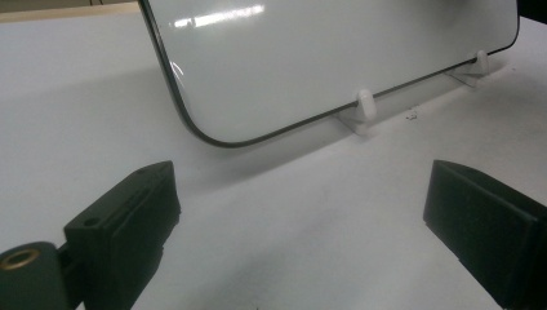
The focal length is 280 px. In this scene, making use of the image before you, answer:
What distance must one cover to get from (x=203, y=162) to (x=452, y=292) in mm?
165

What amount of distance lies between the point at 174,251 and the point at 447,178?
0.431 ft

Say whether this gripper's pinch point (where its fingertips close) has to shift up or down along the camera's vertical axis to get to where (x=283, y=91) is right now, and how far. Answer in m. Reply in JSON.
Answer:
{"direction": "up", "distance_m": 0.049}

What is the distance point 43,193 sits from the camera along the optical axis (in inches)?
6.57

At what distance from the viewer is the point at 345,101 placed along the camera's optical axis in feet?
0.671

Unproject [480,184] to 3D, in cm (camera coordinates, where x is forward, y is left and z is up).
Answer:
(7.4, -5.5, -0.8)

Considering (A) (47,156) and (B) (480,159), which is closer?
(A) (47,156)

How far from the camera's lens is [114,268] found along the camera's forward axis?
6.0 centimetres

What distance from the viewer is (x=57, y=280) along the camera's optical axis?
0.051 meters

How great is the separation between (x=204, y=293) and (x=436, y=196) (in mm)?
112

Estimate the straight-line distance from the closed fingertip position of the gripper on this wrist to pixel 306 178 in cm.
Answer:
7.9

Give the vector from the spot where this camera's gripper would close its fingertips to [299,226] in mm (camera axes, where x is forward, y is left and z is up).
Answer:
(52, -6, -35)

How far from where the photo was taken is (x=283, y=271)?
14.7 cm

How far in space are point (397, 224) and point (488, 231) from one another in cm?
10.8

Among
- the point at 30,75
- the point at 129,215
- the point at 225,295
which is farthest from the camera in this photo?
the point at 30,75

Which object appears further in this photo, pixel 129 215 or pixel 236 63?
pixel 236 63

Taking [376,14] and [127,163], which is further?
[376,14]

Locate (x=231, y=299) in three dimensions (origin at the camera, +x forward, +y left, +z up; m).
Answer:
(0.135, 0.020, -0.070)

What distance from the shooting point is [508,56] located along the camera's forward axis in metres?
0.363

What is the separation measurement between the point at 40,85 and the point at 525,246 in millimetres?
315

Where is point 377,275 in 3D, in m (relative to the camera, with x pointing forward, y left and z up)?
(0.150, -0.056, -0.065)

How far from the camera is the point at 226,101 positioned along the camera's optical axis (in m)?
0.164

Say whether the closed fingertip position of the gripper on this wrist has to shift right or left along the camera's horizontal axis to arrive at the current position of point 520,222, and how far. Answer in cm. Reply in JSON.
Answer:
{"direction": "right", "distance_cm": 4.6}

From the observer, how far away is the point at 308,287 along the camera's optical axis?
142mm

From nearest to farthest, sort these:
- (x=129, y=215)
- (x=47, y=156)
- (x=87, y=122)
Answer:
1. (x=129, y=215)
2. (x=47, y=156)
3. (x=87, y=122)

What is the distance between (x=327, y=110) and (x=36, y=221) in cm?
18.8

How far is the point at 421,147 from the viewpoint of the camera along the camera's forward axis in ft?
0.730
